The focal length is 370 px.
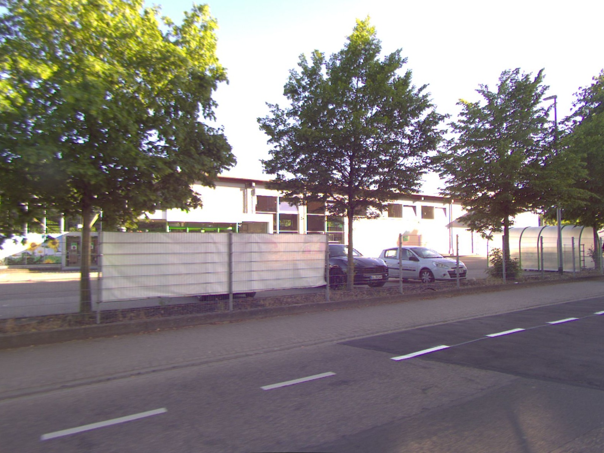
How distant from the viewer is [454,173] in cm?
1425

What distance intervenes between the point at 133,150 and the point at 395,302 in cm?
693

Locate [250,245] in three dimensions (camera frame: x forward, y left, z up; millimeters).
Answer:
(8197, 1151, -416)

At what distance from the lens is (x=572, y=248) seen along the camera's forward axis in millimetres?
19549

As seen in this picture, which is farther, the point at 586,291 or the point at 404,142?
the point at 586,291

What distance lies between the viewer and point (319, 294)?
931 cm

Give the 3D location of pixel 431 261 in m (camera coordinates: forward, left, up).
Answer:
(13.97, -4.83, -1.26)

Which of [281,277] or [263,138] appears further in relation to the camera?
[263,138]

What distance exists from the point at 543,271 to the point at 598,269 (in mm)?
2127

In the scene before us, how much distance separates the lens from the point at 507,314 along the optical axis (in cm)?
797

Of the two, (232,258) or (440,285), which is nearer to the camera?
(232,258)

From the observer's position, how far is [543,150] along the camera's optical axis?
43.1ft

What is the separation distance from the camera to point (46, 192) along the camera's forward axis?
8468 millimetres

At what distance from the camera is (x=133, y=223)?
7984 millimetres

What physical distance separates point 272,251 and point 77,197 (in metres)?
4.56

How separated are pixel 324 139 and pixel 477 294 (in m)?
6.11

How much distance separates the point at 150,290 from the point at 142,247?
2.65ft

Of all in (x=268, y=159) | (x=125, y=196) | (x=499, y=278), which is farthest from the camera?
(x=499, y=278)

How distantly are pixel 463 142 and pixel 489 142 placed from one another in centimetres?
128

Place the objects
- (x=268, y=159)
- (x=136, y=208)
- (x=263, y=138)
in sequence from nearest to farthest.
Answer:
(x=136, y=208) → (x=263, y=138) → (x=268, y=159)

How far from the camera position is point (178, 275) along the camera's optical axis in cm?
734

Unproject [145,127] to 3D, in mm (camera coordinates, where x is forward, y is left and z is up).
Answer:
(6880, 2915, 1778)

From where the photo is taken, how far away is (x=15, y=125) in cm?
579
